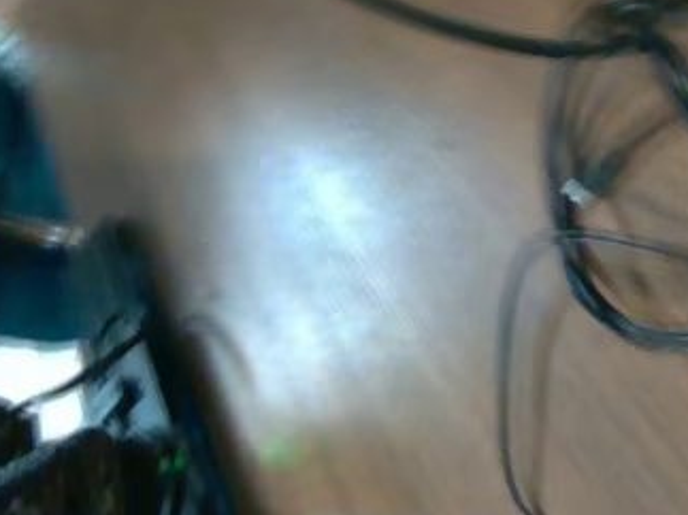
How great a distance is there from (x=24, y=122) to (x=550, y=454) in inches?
34.87

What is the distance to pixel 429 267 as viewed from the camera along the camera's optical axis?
347 millimetres

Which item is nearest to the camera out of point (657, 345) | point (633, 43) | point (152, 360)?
point (657, 345)

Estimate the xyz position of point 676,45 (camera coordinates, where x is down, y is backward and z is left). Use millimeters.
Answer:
(-91, -273, -142)

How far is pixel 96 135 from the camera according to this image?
59.1 cm

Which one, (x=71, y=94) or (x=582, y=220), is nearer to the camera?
(x=582, y=220)

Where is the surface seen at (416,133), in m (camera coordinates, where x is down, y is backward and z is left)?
(-0.066, -0.364, -0.039)

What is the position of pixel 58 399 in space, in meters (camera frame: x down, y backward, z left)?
(0.093, -0.501, 0.185)

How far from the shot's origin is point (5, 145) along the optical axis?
956 millimetres

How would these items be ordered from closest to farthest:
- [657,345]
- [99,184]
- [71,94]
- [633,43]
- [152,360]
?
[657,345] < [633,43] < [152,360] < [99,184] < [71,94]

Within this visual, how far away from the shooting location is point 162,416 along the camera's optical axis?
0.430m

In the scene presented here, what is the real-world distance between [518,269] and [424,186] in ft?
0.236

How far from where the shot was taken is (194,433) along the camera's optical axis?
0.433 metres

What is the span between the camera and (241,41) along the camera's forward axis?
481 mm

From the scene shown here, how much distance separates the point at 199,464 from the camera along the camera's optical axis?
16.38 inches

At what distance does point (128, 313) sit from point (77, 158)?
194 mm

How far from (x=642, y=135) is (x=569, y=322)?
8.7cm

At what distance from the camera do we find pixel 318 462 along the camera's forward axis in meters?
0.379

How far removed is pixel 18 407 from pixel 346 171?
20.0cm

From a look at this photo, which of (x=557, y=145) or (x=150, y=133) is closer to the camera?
(x=557, y=145)

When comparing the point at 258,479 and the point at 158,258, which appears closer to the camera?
the point at 258,479

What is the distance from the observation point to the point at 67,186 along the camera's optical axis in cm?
61.2

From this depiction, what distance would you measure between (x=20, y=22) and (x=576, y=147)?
630mm
